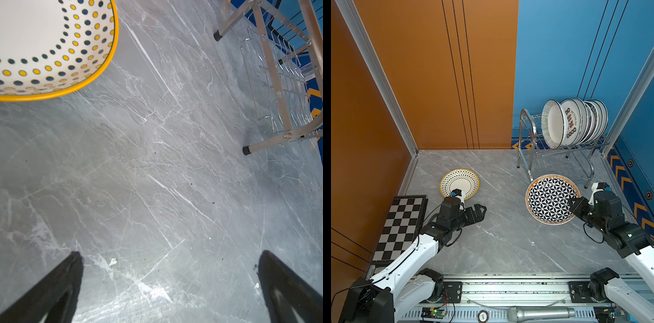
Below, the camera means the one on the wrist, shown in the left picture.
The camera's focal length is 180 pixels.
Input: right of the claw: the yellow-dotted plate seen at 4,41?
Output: Nope.
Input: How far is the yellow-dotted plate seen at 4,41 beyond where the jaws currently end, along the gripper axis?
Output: 12.0 centimeters.
